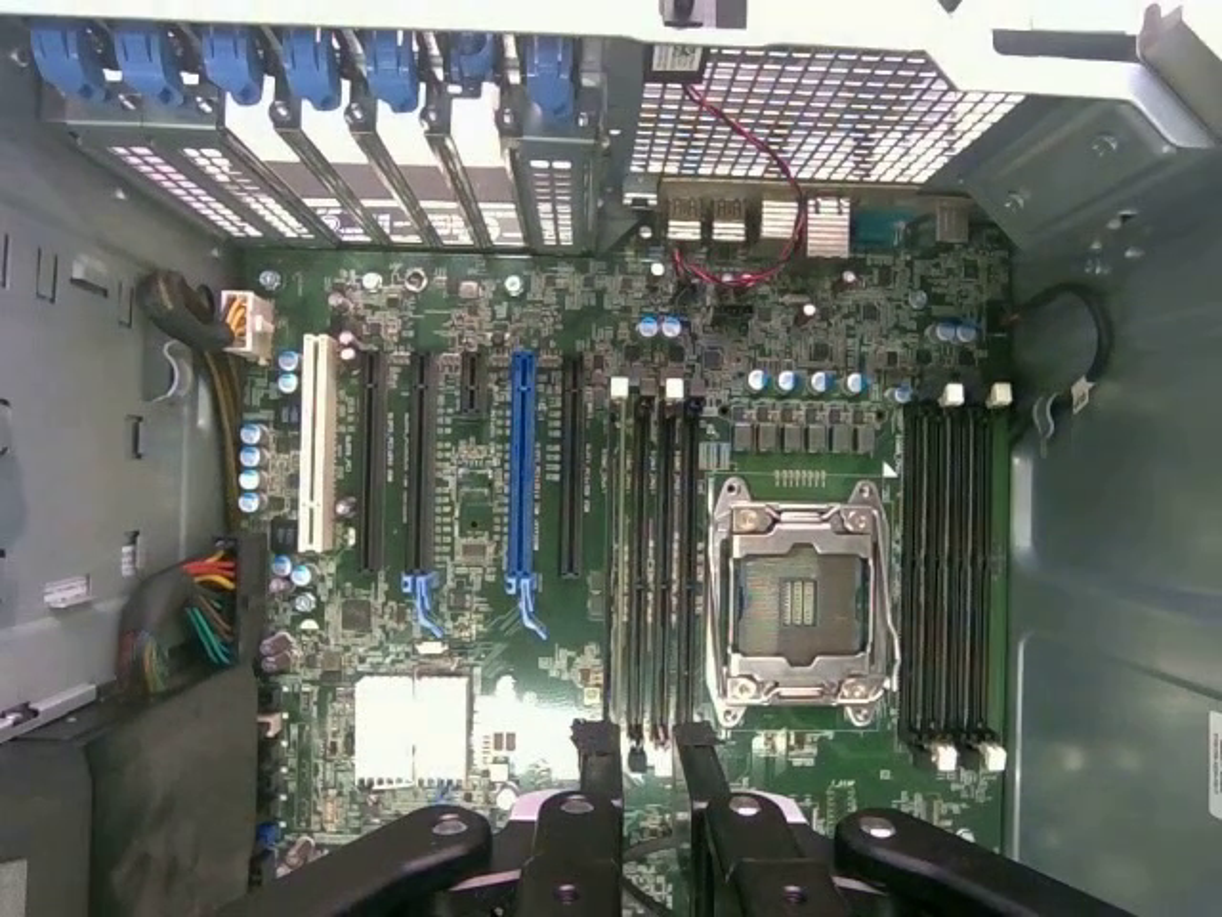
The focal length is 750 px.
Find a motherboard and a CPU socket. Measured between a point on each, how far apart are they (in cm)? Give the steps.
Motherboard: pixel (600, 488), depth ≈ 31.4 cm
CPU socket: pixel (799, 572), depth ≈ 31.4 cm
Difference across the image ≈ 9.0 cm
Depth difference = 31.4 − 31.4 = 0.0 cm
Total distance = √(difference across the image² + depth difference²) = √(9.0² + 0.0²) = 9.0 cm
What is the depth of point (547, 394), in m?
0.314
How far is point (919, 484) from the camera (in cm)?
31.8
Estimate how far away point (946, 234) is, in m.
0.298
